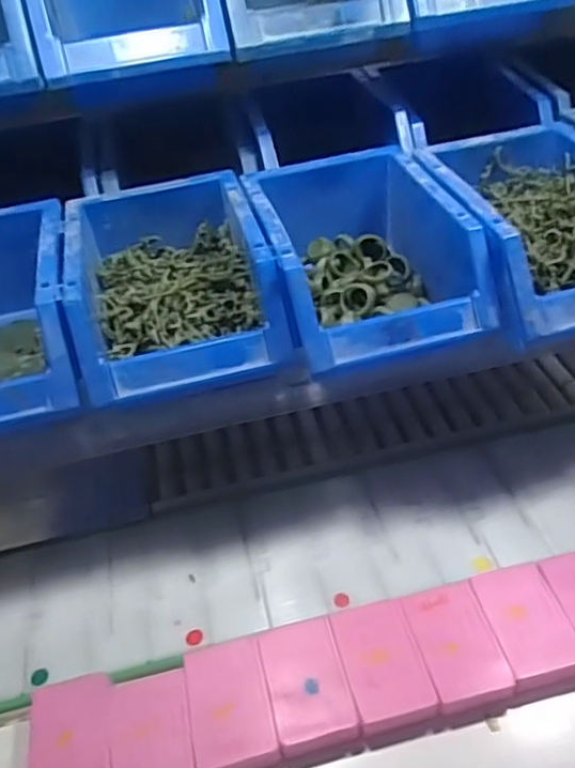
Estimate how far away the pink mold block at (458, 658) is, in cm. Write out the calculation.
Endpoints: (437, 587), (485, 716)
Actual size ≈ 8.2 cm
Size in the image = √((485 − 437)² + (716 − 587)²) = 138 px
Focal length ≈ 660 px
Distance from the camera = focal length × actual size / size in the image = 660 × 8.2 / 138 = 39.2 cm
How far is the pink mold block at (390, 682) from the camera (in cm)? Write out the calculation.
Endpoints: (367, 605), (406, 735)
Actual size ≈ 7.9 cm
Size in the image = √((406 − 367)² + (735 − 605)²) = 136 px
Distance from the camera = focal length × actual size / size in the image = 660 × 7.9 / 136 = 38.3 cm
